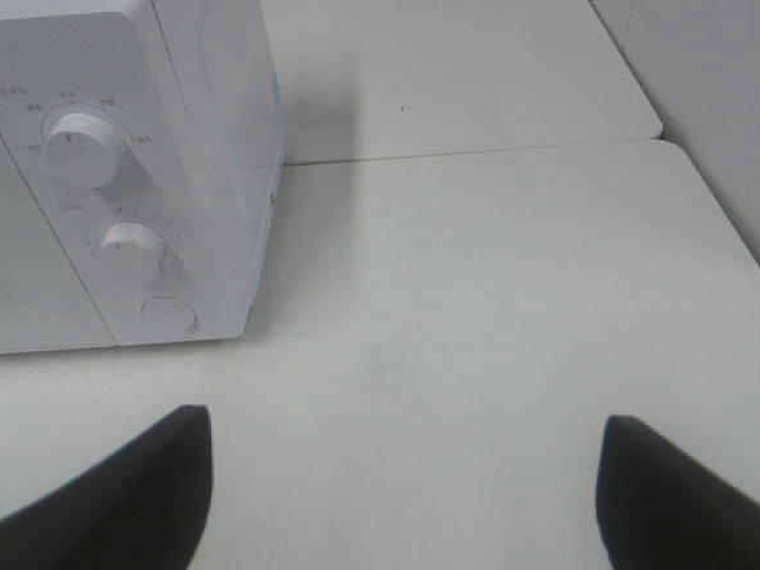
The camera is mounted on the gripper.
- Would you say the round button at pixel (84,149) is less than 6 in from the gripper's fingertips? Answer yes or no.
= no
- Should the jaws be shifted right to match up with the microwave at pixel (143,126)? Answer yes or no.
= no
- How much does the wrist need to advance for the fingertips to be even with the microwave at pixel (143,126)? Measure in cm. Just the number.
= 26.3
